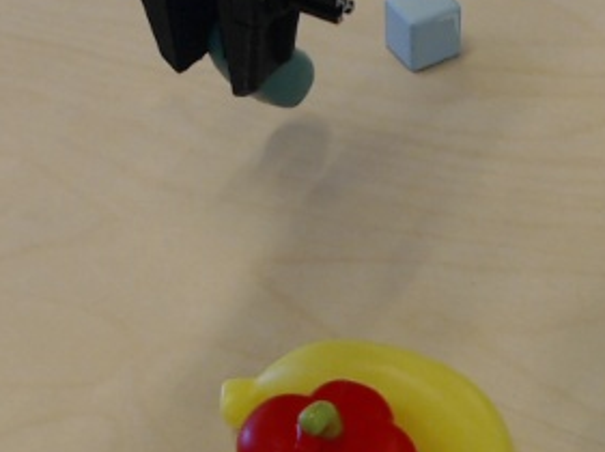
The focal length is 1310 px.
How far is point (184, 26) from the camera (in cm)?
45.3
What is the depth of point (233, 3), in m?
0.42
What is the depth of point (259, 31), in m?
0.42
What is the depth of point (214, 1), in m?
0.46
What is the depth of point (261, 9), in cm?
41.7
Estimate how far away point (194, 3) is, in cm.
45.3
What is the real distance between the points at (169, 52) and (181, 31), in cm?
0.9
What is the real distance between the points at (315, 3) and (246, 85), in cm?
4.5
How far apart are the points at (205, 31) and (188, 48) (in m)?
0.01
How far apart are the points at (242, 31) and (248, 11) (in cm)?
1.0
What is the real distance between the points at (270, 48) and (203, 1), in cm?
3.1
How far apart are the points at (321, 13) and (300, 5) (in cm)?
0.8
